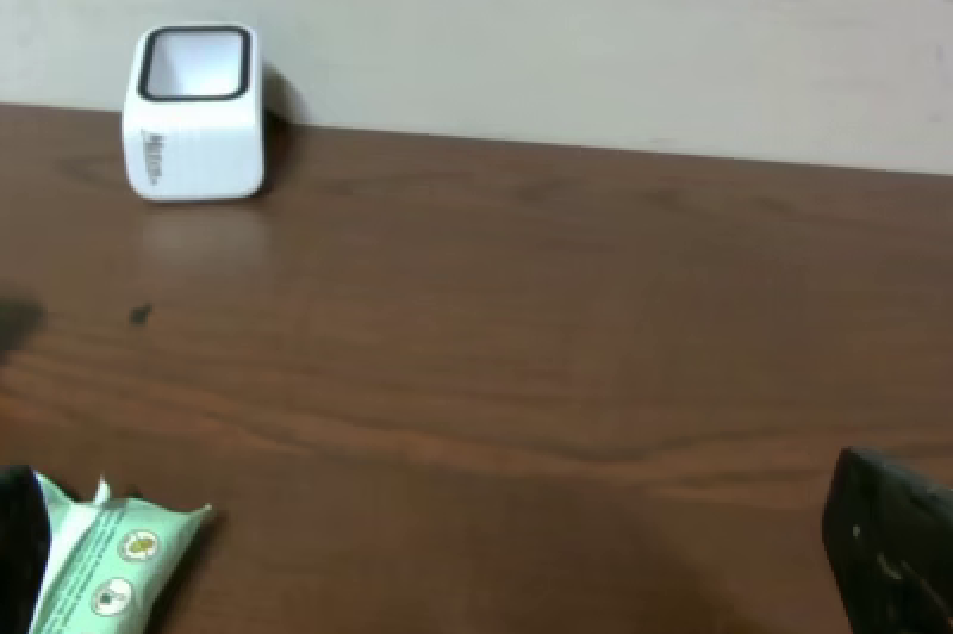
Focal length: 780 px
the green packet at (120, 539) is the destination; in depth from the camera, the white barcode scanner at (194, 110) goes closer
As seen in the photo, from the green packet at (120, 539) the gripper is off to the right.
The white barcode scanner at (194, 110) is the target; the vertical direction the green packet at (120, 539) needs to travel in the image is up.
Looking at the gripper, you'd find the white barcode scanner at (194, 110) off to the left in this shot.
